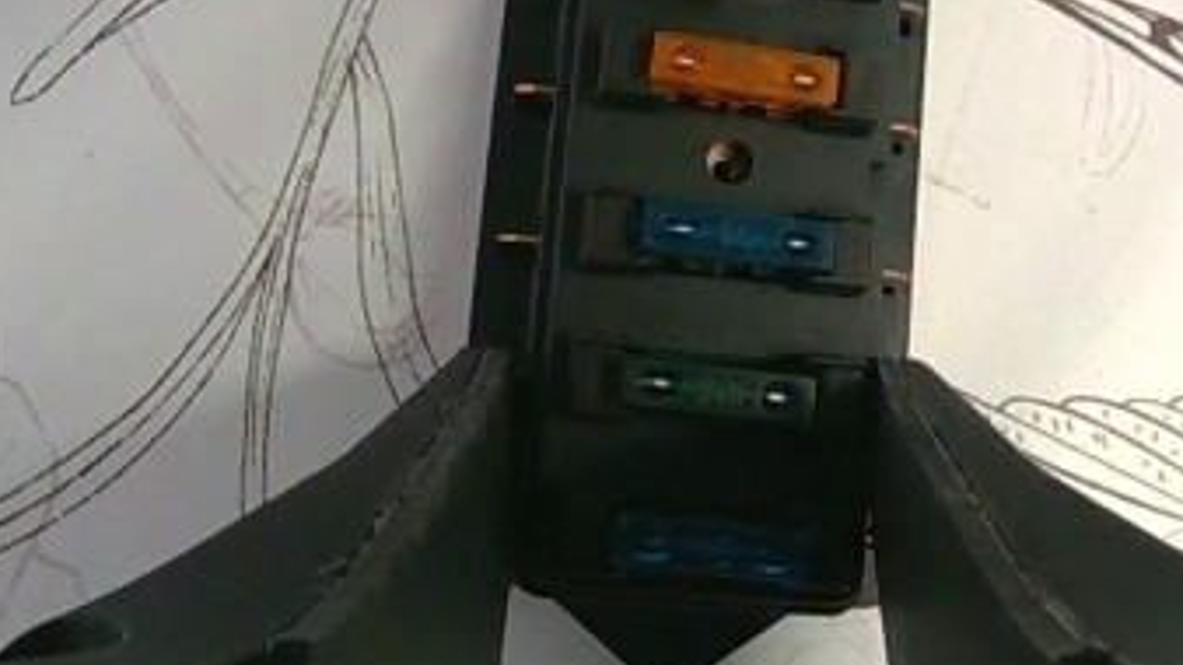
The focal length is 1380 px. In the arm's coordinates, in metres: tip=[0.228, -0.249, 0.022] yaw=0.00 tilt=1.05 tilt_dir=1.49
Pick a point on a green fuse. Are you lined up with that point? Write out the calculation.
Green fuse: at (659, 386)
Where the gripper would land if it went straight down: (654, 383)
Gap right in the image ≈ 0.000 m
Gap up in the image ≈ -0.001 m
Image right, in the arm's axes = (cos(yaw), sin(yaw)) = (cos(0.00), sin(0.00)) = (1.000, 0.000)
Image up, in the arm's axes = (-sin(yaw), cos(yaw)) = (0.000, 1.000)
Move = gap right × image right + gap up × image up = 0.000 × (1.000, 0.000) + (-0.001) × (0.000, 1.000) = (0.000, -0.001) m
New position = tip + move = (0.228, -0.249) + (0.000, -0.001) = (0.228, -0.250) m
Length of the move = √(0.000² + (-0.001)²) = 0.001 m
Lined up (within 0.02 m)? 0.001 < 0.02, so yes
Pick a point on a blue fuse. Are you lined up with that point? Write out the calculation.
Blue fuse: at (691, 232)
Where the gripper would land if it went straight down: (654, 383)
Gap right in the image ≈ 0.003 m
Gap up in the image ≈ 0.015 m
Image right, in the arm's axes = (cos(yaw), sin(yaw)) = (cos(0.00), sin(0.00)) = (1.000, 0.000)
Image up, in the arm's axes = (-sin(yaw), cos(yaw)) = (0.000, 1.000)
Move = gap right × image right + gap up × image up = 0.003 × (1.000, 0.000) + 0.015 × (0.000, 1.000) = (0.003, 0.015) m
New position = tip + move = (0.228, -0.249) + (0.003, 0.015) = (0.231, -0.234) m
Length of the move = √(0.003² + 0.015²) = 0.015 m
Lined up (within 0.02 m)? 0.015 < 0.02, so yes
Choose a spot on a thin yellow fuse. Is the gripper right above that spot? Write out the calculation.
Thin yellow fuse: at (715, 71)
Where the gripper would land if it went straight down: (654, 383)
Gap right in the image ≈ 0.005 m
Gap up in the image ≈ 0.031 m
Image right, in the arm's axes = (cos(yaw), sin(yaw)) = (cos(0.00), sin(0.00)) = (1.000, 0.000)
Image up, in the arm's axes = (-sin(yaw), cos(yaw)) = (0.000, 1.000)
Move = gap right × image right + gap up × image up = 0.005 × (1.000, 0.000) + 0.031 × (0.000, 1.000) = (0.005, 0.031) m
New position = tip + move = (0.228, -0.249) + (0.005, 0.031) = (0.233, -0.218) m
Length of the move = √(0.005² + 0.031²) = 0.031 m
Lined up (within 0.02 m)? 0.031 ≥ 0.02, so no
